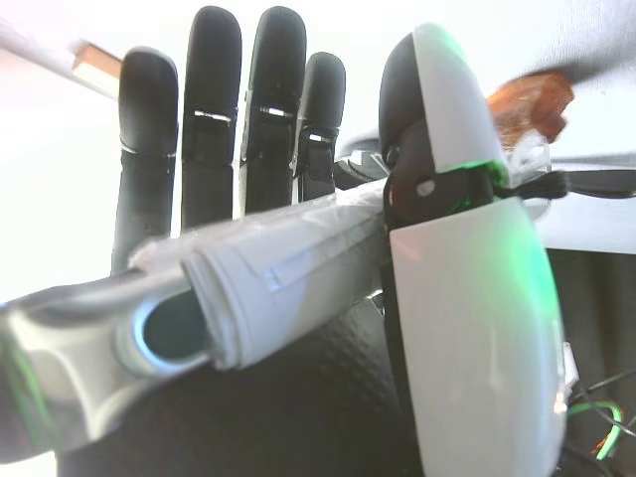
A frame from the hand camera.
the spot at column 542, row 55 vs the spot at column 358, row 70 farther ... spot at column 358, row 70
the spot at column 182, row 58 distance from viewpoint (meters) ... 0.212
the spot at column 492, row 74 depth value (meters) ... 0.169
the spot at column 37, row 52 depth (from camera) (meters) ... 0.225
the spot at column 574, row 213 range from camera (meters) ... 0.357
